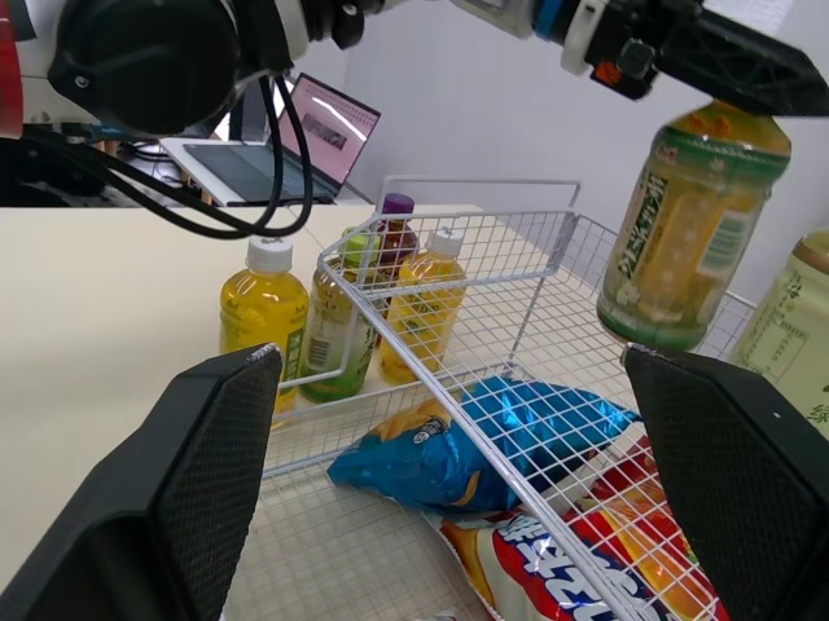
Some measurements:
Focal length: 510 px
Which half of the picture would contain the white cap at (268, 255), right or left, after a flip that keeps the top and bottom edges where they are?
Right.
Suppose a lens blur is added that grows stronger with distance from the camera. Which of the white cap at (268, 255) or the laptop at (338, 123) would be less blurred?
The white cap.
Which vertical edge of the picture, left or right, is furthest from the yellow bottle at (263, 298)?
Right.
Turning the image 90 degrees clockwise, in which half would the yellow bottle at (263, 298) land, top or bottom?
Top.
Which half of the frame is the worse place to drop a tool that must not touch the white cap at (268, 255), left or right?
Left.
